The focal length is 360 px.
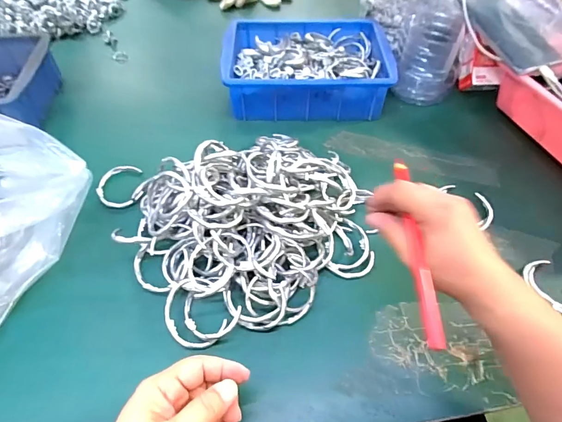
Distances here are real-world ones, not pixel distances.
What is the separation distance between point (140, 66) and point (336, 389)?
1.991ft

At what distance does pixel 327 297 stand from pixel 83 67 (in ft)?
1.871

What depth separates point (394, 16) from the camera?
0.576 meters

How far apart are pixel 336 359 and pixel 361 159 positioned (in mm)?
267

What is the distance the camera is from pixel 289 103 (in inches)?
20.45

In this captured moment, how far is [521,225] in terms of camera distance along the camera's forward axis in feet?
1.397

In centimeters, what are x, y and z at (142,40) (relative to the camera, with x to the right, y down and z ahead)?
(-26.4, -32.4, 68.9)

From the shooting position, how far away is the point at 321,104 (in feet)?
1.702

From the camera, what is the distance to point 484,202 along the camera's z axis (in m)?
0.432

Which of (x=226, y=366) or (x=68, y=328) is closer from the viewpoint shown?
(x=226, y=366)

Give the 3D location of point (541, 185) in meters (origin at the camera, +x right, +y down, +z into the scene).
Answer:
(0.335, -0.033, 0.464)

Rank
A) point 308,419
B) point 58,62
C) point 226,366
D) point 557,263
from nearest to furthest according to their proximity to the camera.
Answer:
point 226,366 < point 308,419 < point 557,263 < point 58,62

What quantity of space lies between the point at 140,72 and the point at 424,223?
565 mm

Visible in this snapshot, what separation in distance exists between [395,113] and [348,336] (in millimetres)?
362

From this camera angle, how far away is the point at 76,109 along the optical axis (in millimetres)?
561

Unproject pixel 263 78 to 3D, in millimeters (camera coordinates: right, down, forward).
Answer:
(-24, -180, 493)

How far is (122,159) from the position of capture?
506 millimetres

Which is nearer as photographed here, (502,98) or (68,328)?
(68,328)

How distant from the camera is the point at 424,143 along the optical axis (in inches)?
20.39

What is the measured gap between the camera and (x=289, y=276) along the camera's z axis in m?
0.366

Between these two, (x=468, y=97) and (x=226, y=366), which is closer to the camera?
(x=226, y=366)

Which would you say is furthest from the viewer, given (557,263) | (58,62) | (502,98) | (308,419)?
(58,62)

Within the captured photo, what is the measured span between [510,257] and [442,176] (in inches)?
5.24
